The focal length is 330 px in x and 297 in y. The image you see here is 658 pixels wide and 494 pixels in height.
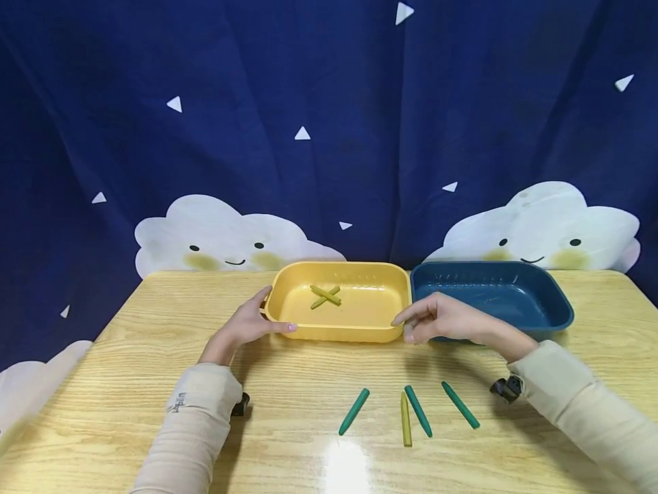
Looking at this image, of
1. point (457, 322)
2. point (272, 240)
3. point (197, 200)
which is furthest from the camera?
point (272, 240)

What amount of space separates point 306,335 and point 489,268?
14.40 inches

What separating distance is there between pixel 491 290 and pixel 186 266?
24.79 inches

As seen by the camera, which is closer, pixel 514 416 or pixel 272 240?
pixel 514 416

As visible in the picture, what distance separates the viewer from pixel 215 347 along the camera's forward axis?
44.0cm

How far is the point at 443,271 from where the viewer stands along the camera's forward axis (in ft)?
2.01

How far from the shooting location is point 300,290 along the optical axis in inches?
25.13

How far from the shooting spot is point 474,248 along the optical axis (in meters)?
0.62

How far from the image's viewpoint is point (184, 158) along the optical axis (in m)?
0.53

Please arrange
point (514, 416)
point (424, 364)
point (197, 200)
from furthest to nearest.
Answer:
point (197, 200)
point (424, 364)
point (514, 416)

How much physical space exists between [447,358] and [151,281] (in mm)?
620

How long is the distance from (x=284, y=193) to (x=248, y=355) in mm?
307

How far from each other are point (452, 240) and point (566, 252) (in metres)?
0.23

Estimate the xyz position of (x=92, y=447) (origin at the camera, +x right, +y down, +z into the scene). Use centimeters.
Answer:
(-31.5, 29.7, 45.6)

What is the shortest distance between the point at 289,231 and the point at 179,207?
0.653 ft

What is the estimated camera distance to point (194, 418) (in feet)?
1.20

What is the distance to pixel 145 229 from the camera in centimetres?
65.5

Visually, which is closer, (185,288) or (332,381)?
(332,381)

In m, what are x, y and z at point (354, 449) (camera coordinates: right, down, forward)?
(0.033, 0.288, 0.419)

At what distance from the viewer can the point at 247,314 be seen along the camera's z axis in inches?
19.22

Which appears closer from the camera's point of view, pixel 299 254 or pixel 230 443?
pixel 230 443

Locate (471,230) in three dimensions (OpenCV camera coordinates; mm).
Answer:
(266, -34, 597)

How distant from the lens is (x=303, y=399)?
0.48 meters
